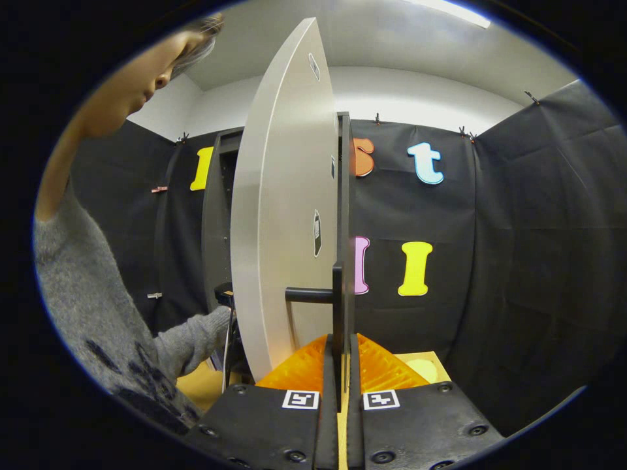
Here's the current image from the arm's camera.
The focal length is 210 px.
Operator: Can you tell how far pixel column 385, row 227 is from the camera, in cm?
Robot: roughly 88.9 centimetres
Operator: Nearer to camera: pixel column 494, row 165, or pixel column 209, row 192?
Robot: pixel column 209, row 192
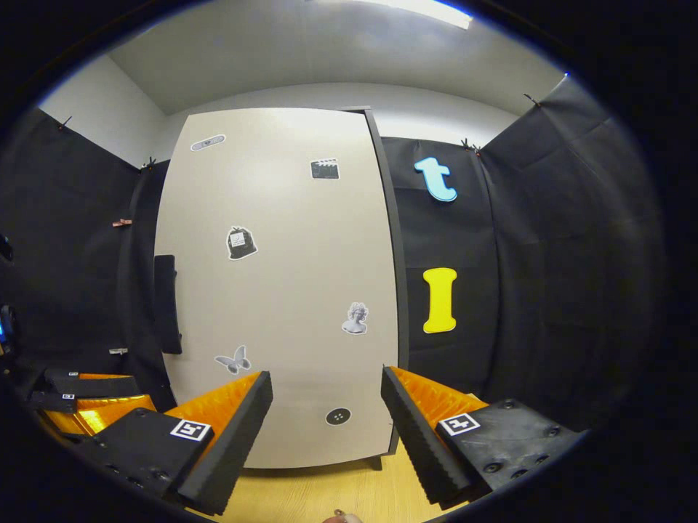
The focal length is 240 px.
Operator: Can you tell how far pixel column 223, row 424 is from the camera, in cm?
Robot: roughly 6.8 centimetres
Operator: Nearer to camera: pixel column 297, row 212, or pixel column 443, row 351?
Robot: pixel column 297, row 212
